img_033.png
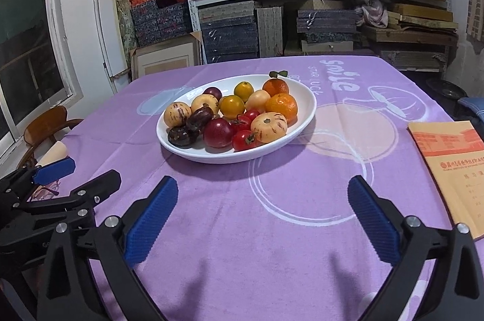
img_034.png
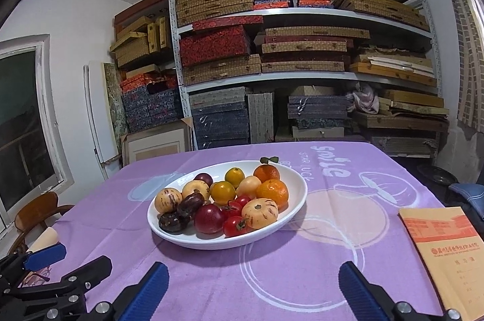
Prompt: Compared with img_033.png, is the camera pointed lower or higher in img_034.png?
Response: higher

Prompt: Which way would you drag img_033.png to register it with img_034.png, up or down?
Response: down

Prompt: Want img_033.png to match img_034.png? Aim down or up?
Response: up

